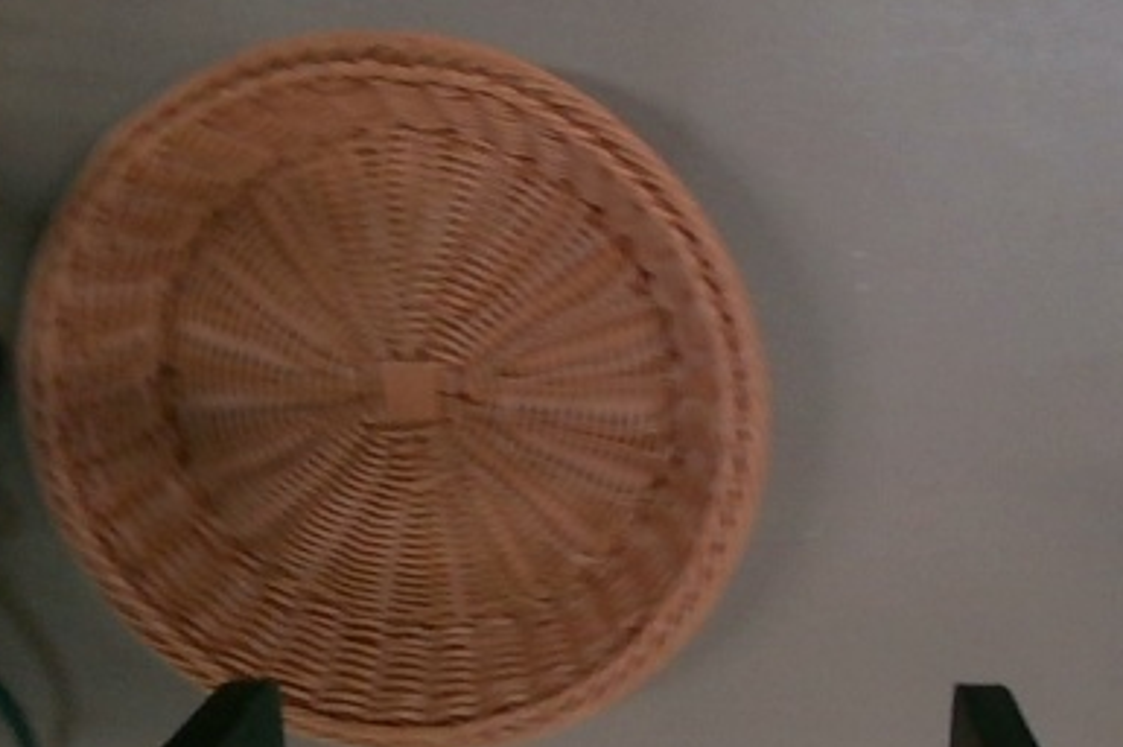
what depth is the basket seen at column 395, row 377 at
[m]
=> 0.480 metres
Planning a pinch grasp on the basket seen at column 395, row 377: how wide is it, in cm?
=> 29.0 centimetres
